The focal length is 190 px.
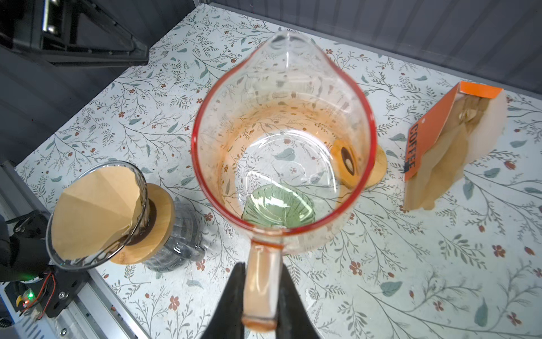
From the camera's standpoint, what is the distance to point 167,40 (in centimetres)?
60.2

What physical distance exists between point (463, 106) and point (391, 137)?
11.6cm

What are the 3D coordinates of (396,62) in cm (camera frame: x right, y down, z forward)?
(32.4, -23.1, 45.3)

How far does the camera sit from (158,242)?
0.777ft

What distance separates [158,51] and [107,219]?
534mm

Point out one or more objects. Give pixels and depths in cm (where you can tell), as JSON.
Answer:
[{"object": "clear glass dripper", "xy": [143, 202]}, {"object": "loose wooden ring", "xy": [378, 167]}, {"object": "orange glass carafe", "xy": [281, 132]}, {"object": "brown paper coffee filter", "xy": [94, 211], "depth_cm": 23.1}]

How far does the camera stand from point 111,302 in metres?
0.315

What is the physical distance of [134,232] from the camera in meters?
0.195

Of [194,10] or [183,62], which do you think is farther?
[194,10]

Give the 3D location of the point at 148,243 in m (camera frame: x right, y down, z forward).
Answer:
(-0.141, 0.091, 0.238)

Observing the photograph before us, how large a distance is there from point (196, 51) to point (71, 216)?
50.8 cm

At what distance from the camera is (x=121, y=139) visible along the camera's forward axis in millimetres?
456

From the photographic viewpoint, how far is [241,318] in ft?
0.221

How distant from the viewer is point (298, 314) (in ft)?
0.209

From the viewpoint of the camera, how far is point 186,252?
257 millimetres

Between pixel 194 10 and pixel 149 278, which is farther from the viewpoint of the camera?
pixel 194 10

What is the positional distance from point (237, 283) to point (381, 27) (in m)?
0.618

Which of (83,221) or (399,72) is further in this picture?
(399,72)
